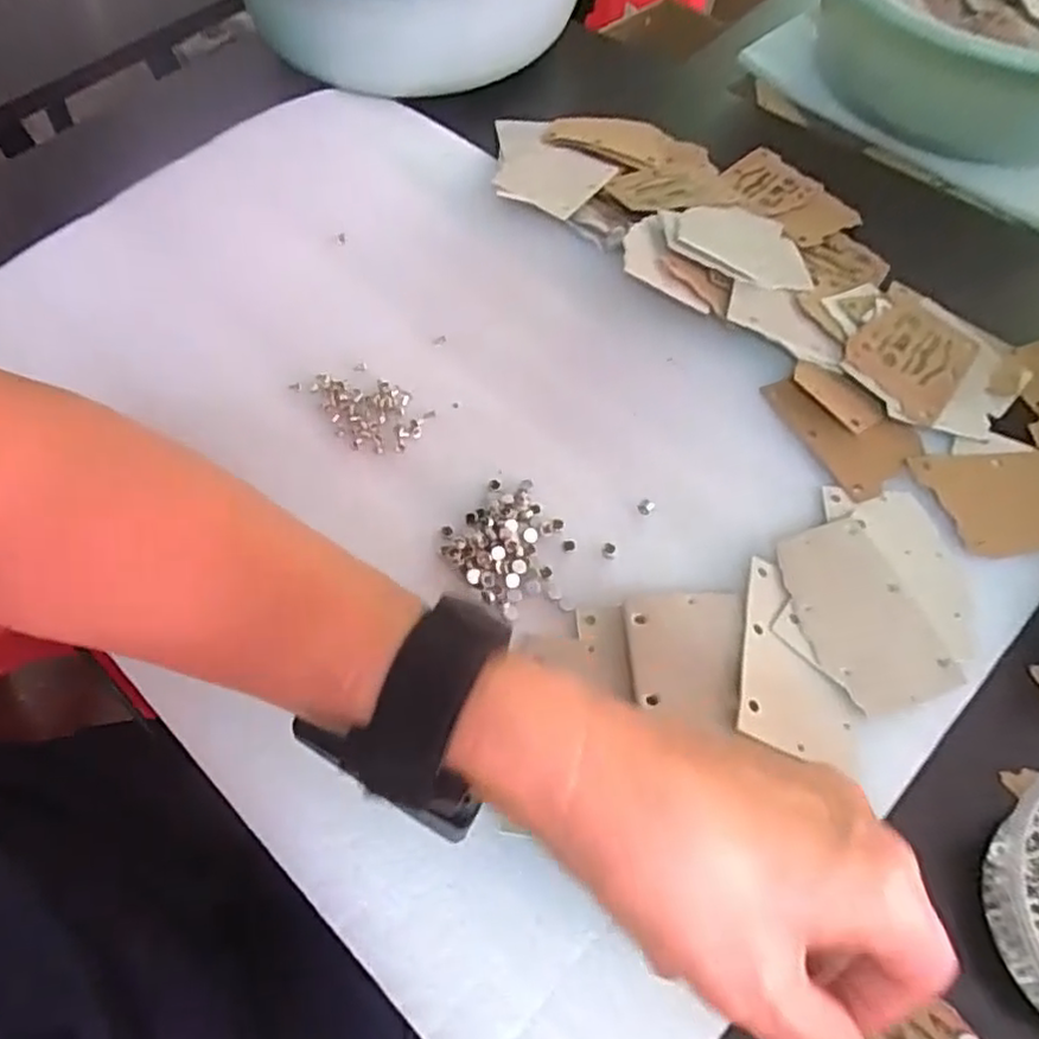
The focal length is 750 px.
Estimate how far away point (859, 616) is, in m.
0.324
